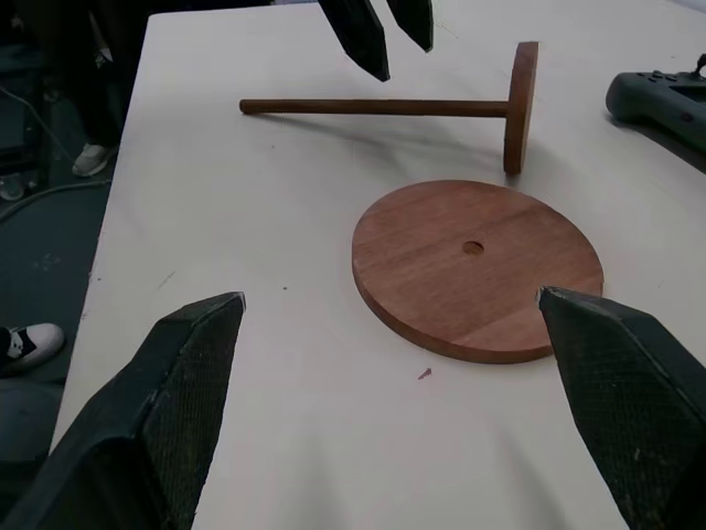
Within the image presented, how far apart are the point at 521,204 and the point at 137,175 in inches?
10.77

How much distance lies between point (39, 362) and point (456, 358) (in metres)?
1.240

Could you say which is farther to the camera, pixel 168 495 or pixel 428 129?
pixel 428 129

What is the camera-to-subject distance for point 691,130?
33.6 centimetres

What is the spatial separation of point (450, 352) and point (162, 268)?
0.552 ft

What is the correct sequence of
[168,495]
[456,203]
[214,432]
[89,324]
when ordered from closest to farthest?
[168,495], [214,432], [89,324], [456,203]

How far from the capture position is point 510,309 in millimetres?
220

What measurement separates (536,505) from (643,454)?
115 mm

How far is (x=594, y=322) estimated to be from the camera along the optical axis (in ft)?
0.262

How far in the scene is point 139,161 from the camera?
0.335 m

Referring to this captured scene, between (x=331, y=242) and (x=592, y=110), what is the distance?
311 millimetres

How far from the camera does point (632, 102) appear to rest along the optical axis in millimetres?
376

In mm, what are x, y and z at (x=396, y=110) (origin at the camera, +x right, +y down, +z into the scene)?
(38, -119, 335)

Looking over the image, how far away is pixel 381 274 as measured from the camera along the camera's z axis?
9.35 inches

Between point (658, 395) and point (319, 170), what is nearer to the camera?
point (658, 395)

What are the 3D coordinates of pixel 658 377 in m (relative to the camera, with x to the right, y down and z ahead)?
(0.046, 0.017, 0.064)

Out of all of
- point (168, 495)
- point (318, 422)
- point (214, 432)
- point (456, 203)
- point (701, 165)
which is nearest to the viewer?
point (168, 495)

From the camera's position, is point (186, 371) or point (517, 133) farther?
point (517, 133)

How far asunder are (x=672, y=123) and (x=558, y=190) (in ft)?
0.441

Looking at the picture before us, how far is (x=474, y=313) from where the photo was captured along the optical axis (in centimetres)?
21.9

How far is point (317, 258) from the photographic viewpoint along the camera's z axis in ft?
0.848

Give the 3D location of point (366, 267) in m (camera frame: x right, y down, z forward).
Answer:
(0.011, 0.002, 0.241)

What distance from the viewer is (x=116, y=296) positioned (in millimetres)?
239
